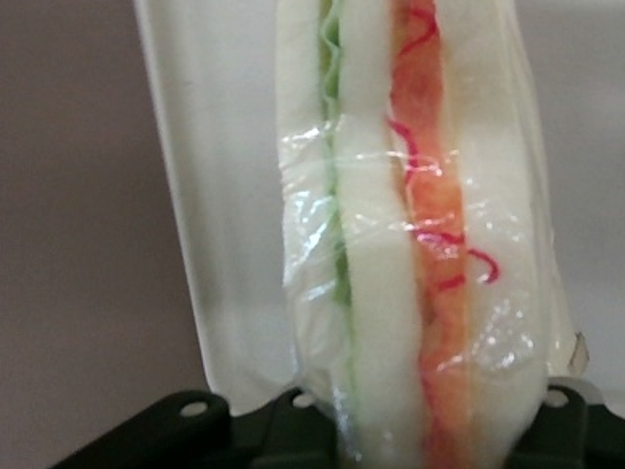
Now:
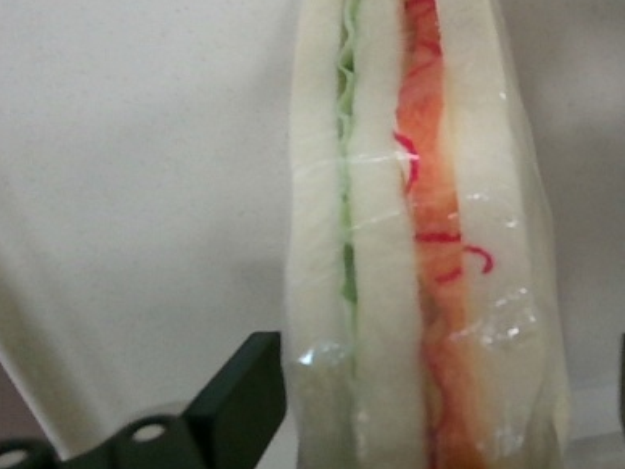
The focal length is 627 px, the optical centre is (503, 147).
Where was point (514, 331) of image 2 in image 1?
moved
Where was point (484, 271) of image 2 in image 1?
moved
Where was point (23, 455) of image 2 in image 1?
on the gripper
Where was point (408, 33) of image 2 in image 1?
moved
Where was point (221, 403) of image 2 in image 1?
on the gripper
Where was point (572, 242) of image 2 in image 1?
[623, 237]
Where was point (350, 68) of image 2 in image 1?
moved
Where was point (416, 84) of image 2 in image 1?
moved
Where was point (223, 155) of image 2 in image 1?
hidden
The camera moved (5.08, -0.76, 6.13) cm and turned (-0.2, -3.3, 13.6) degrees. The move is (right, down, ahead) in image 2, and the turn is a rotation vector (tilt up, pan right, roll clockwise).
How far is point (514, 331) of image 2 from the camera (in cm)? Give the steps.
Match in image 1: it moved, so can't triangulate
Estimated depth ≈ 10.3 cm
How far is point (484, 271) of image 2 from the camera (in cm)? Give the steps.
Match in image 1: it moved, so can't triangulate
Estimated depth ≈ 10.4 cm
